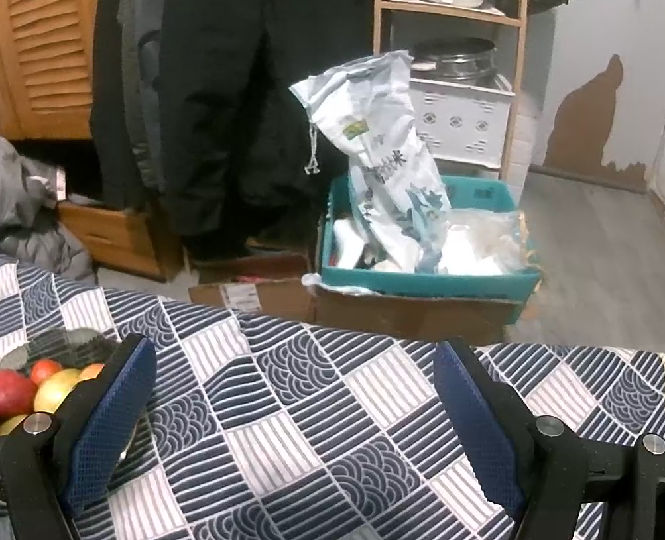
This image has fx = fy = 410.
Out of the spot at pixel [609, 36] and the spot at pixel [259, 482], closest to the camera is the spot at pixel [259, 482].
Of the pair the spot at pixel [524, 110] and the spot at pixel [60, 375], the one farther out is the spot at pixel [524, 110].
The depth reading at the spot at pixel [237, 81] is 57 centimeters.
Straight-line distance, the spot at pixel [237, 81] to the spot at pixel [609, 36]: 148 centimeters.
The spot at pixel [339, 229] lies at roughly 71 centimeters from the camera.
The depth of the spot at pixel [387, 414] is 42 centimeters.
